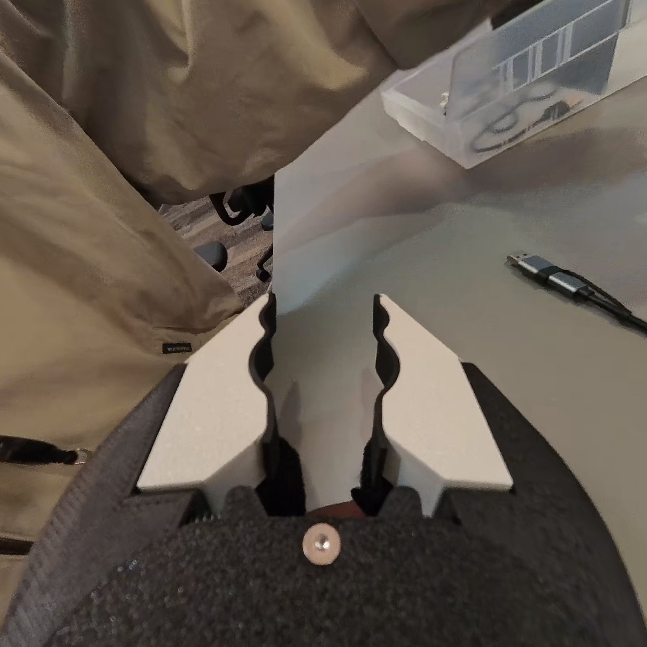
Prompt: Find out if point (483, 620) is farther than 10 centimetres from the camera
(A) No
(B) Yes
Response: A

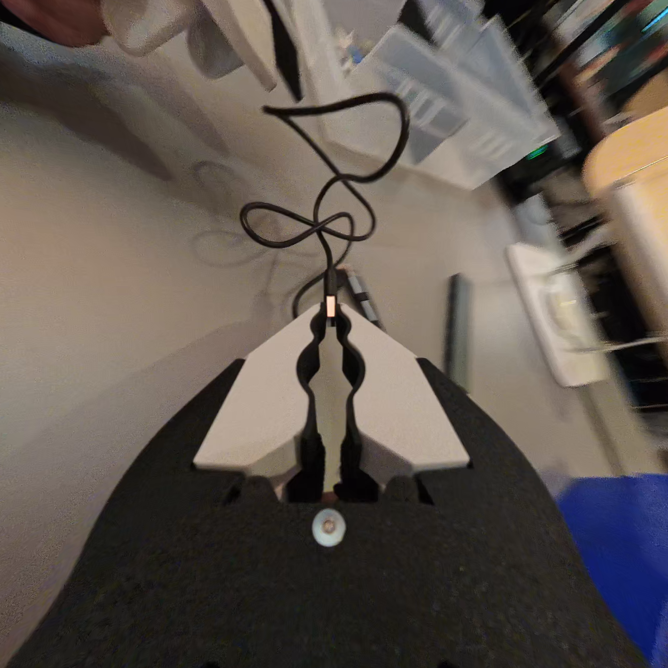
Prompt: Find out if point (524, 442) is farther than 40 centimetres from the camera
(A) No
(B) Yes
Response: A

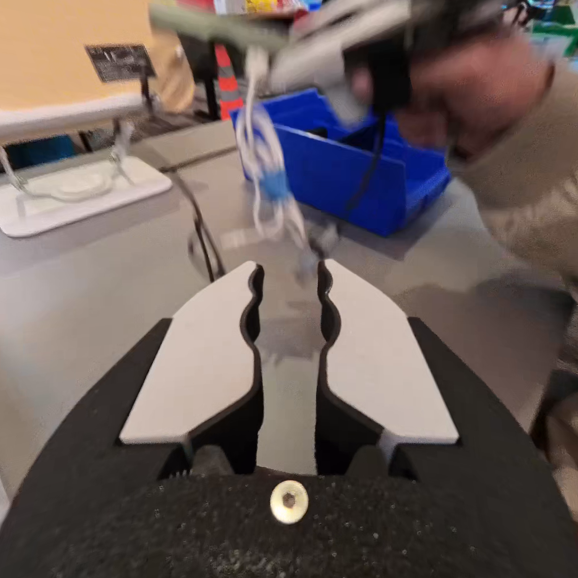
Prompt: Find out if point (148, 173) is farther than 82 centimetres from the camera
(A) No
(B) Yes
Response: A

